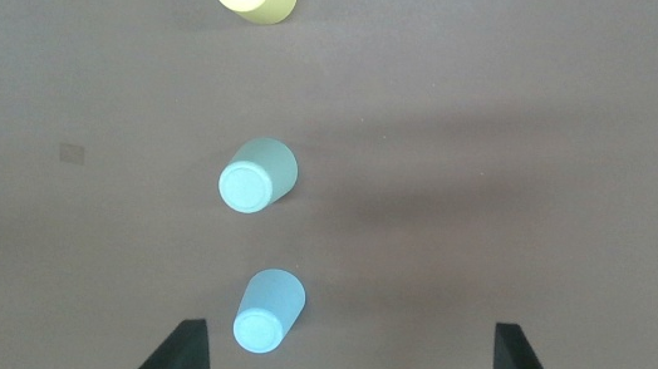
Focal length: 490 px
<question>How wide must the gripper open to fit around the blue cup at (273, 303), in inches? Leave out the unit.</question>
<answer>2.6</answer>
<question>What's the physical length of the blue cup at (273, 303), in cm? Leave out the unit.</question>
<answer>9.9</answer>
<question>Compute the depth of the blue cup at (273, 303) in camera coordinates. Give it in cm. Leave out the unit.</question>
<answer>55.1</answer>
